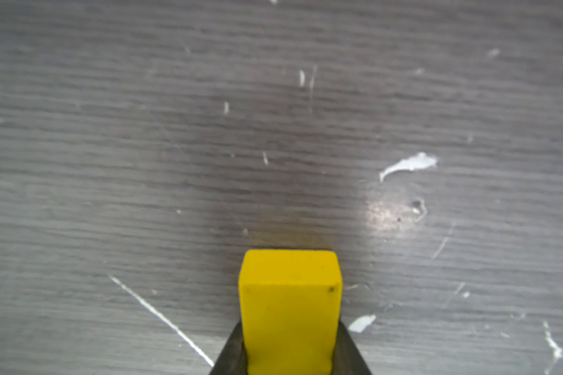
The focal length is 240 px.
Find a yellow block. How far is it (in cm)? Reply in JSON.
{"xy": [289, 282], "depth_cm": 6.8}
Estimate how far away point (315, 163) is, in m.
0.069
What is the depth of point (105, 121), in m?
0.066
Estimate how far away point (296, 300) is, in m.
0.069
